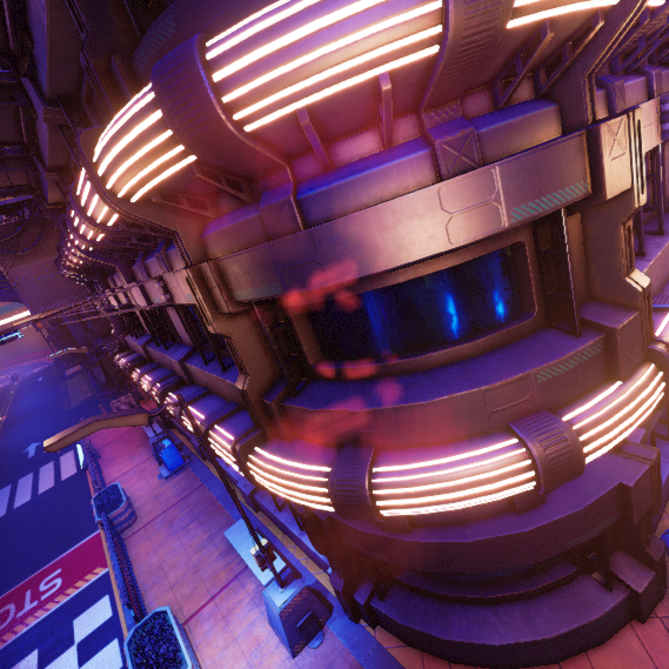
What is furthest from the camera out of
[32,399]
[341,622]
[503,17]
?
[32,399]

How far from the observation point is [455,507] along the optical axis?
4.51m

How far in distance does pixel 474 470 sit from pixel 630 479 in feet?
9.39

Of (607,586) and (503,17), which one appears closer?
(503,17)

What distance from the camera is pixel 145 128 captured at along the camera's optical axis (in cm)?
364

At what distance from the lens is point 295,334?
5.65 m

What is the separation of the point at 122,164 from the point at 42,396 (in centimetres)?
4477

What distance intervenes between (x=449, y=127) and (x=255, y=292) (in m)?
2.87

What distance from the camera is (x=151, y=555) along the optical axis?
11527mm

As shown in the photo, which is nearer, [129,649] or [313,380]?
[313,380]

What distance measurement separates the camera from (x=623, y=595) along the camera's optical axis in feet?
19.9

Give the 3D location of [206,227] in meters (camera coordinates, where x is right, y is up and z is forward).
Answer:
(-1.81, 1.51, 5.35)

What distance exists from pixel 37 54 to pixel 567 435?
1069cm

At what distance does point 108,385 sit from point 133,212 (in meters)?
33.1

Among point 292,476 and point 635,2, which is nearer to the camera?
point 635,2

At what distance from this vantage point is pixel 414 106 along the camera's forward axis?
3.88 metres

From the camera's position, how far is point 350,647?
7277 millimetres

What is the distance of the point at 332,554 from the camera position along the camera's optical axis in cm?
714

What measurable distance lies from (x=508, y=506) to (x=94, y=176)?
7097mm

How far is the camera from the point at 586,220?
4.70 metres

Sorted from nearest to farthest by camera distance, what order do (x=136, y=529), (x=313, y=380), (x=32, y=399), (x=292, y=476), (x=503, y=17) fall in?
(x=503, y=17) → (x=292, y=476) → (x=313, y=380) → (x=136, y=529) → (x=32, y=399)

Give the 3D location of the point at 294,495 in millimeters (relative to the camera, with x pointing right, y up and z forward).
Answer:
(-571, -2305, 5343)

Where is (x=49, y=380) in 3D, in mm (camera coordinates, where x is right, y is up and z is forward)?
(-34500, -5591, 45604)
